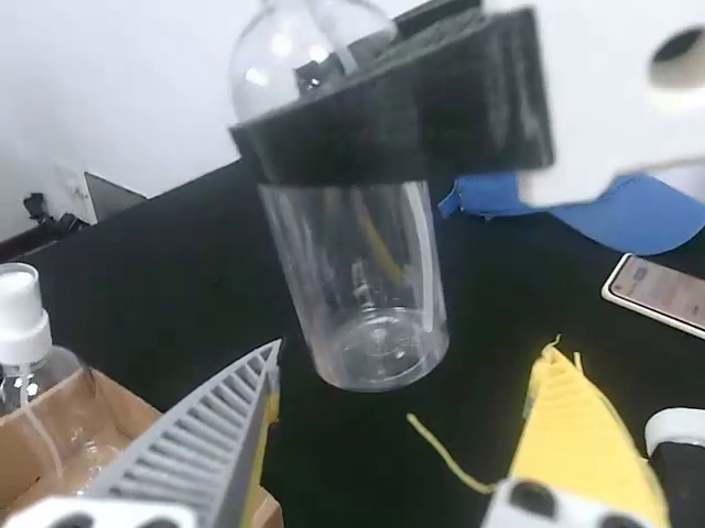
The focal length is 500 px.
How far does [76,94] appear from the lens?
1.225 metres

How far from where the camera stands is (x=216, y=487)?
81 millimetres

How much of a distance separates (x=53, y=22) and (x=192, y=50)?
45.5cm

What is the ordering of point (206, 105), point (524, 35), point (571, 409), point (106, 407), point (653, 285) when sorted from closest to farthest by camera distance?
point (524, 35) < point (571, 409) < point (106, 407) < point (653, 285) < point (206, 105)

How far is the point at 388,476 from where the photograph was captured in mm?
307

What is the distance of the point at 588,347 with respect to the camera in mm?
393

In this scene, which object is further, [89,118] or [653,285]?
[89,118]

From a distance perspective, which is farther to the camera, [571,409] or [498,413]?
[498,413]

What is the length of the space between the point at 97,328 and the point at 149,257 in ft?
0.344

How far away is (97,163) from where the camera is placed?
4.384ft

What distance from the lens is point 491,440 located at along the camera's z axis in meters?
0.327

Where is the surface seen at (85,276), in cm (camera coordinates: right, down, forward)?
(-24.8, 1.9, 48.9)

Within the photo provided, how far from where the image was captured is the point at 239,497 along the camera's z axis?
87mm

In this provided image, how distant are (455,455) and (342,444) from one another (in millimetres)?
73

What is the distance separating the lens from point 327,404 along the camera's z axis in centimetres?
35.4

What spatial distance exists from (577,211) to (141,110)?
37.18 inches

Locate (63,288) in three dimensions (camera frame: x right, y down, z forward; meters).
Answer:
(-0.260, 0.030, 0.473)

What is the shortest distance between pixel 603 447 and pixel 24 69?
5.231 feet

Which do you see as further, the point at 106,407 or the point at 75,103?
the point at 75,103

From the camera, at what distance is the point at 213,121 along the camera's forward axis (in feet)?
3.239

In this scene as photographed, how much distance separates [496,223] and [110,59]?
3.068 feet

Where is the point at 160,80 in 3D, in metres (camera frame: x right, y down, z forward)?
(-0.364, -0.358, 1.019)

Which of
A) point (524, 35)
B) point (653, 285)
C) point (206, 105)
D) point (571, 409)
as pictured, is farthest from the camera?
point (206, 105)
